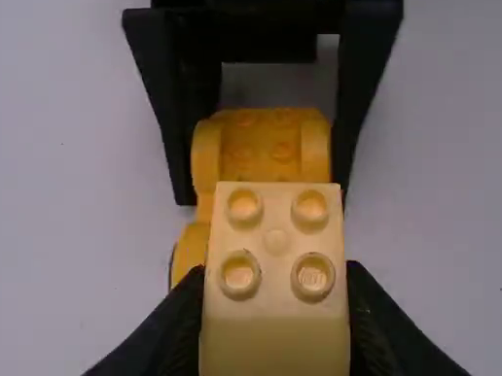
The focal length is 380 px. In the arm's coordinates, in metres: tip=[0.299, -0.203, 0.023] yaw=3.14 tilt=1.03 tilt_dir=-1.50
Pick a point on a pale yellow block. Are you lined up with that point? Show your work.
Pale yellow block: pixel (275, 328)
Where the gripper would land if lowered straight down: (276, 284)
Error right in the picture ≈ 0.001 m
Error up in the picture ≈ -0.011 m
Picture right, in the arm's axes = (cos(yaw), sin(yaw)) = (cos(3.14), sin(3.14)) = (-1.000, 0.002)
Picture up, in the arm's axes = (-sin(yaw), cos(yaw)) = (-0.002, -1.000)
Move = error right × picture right + error up × picture up = 0.001 × (-1.000, 0.002) + (-0.011) × (-0.002, -1.000) = (-0.001, 0.011) m
Goal = tip + move = (0.299, -0.203) + (-0.001, 0.011) = (0.298, -0.192) m
Length of the move = √((-0.001)² + 0.011²) = 0.011 m
Lined up (within 0.02 m)? 0.011 < 0.02, so yes
